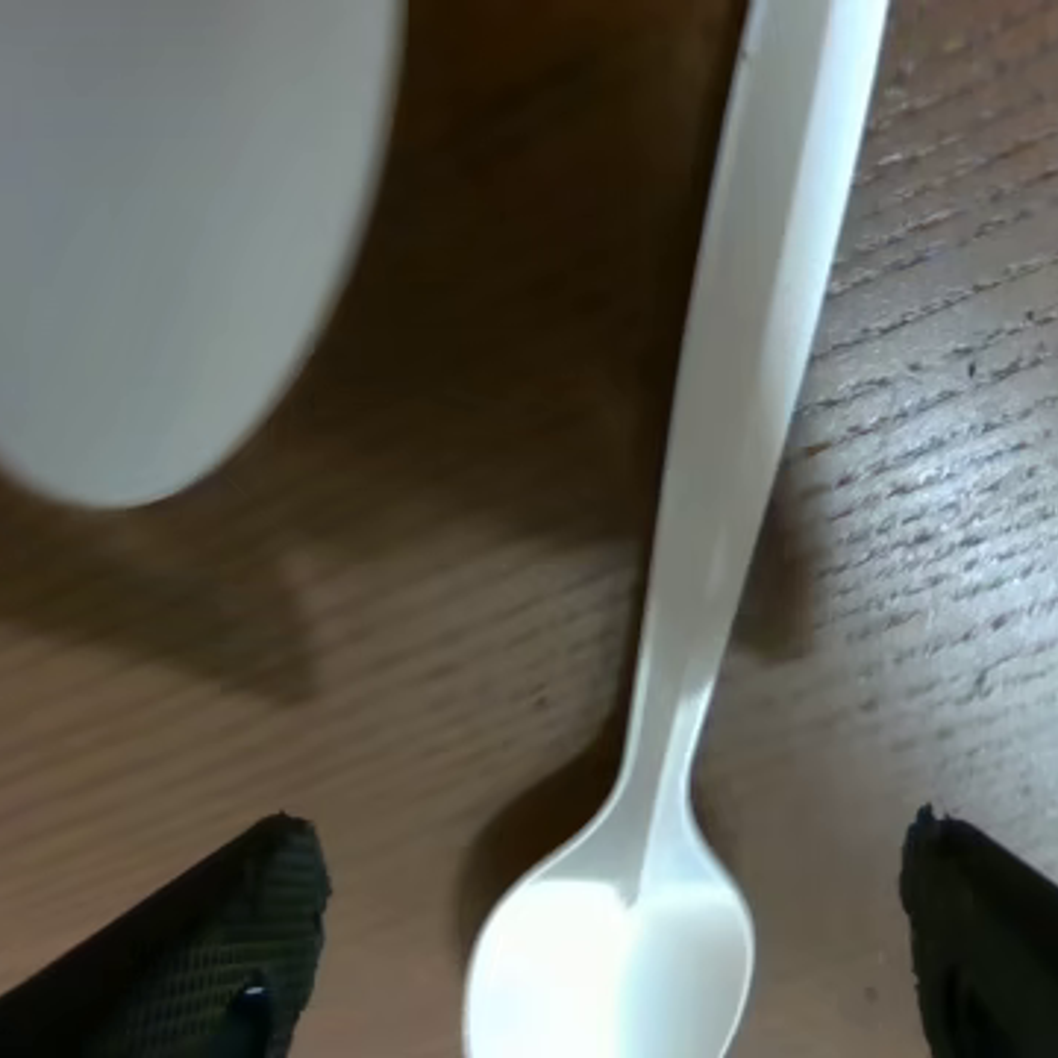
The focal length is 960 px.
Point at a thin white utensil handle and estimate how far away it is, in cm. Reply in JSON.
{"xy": [809, 42], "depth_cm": 7.2}
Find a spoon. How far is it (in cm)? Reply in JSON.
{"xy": [612, 953], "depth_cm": 11.8}
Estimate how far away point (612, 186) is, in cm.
7.9
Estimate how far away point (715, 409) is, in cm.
8.9
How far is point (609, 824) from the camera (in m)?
0.110
